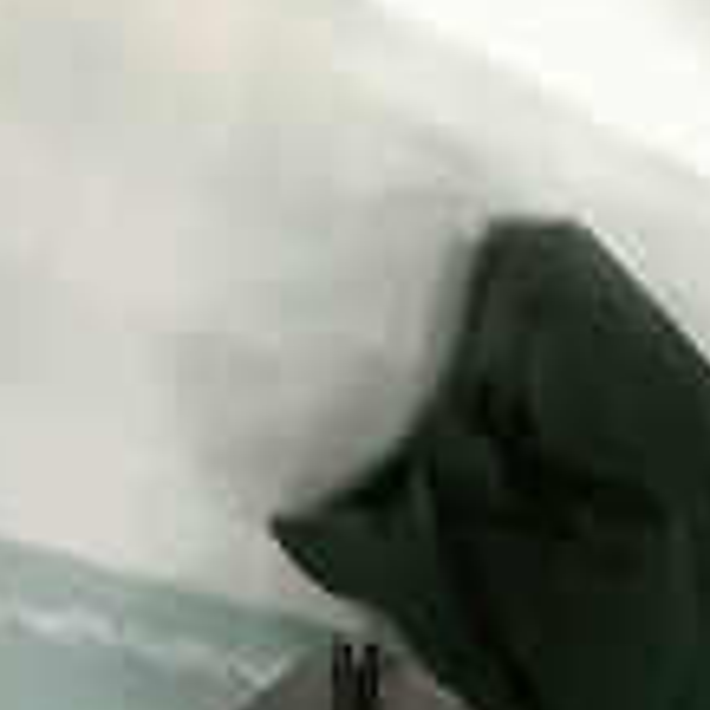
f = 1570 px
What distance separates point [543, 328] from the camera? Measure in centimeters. About 51.4 centimeters.
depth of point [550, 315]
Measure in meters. 0.517 meters from the camera.
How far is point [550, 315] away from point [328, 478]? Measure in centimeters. Roughly 9.8 centimeters in a straight line.
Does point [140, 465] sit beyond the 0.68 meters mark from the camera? No
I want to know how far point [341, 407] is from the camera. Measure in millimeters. That's 480 millimeters.
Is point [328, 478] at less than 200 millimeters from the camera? No
